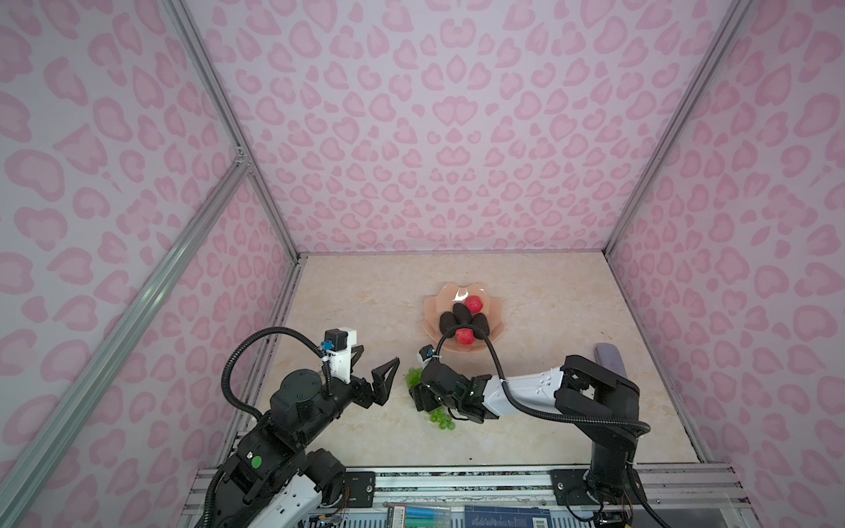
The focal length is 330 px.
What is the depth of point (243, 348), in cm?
43.9
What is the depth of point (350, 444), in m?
0.818
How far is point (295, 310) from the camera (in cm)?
107.8
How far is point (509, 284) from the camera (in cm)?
114.4
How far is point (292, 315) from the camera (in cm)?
107.3
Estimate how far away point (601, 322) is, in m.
1.044
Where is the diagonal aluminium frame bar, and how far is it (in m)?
(238, 163), 0.921 m
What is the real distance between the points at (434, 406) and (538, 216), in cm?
73.2
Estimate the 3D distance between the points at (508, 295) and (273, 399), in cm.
81.7
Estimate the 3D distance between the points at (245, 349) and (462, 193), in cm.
81.9
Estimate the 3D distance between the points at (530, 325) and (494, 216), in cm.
39.4
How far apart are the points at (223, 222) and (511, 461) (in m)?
0.968
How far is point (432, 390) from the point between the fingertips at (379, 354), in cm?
14.1
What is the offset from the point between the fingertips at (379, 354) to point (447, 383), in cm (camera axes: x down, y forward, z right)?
6.3, 1.3, 13.8
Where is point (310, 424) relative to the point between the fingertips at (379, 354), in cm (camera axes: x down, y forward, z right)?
7.5, -15.3, -8.1
